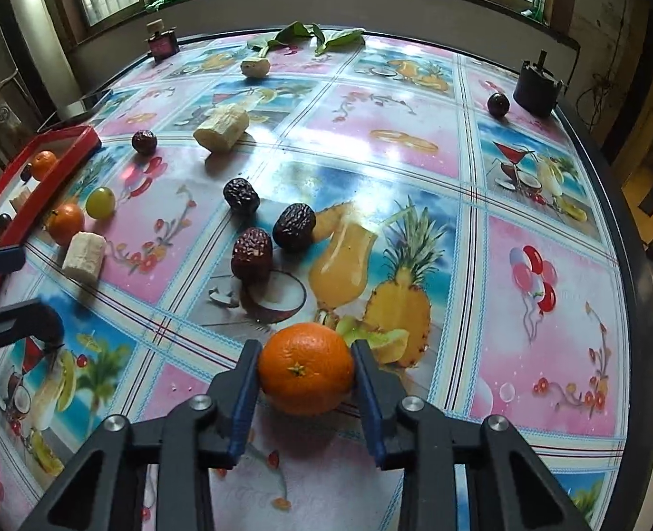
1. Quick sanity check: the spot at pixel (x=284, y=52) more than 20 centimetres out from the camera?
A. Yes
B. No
A
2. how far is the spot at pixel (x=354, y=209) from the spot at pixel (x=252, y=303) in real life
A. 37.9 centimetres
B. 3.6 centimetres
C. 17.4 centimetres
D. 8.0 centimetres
D
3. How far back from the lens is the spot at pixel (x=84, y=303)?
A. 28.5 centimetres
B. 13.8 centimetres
B
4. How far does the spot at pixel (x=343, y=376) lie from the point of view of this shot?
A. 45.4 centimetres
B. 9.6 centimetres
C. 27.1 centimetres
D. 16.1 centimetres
B
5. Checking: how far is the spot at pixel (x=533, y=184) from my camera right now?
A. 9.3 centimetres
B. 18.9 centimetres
B
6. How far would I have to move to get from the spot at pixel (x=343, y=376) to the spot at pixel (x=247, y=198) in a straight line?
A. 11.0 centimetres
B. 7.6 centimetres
A
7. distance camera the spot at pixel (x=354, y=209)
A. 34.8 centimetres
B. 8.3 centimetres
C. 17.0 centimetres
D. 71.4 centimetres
C
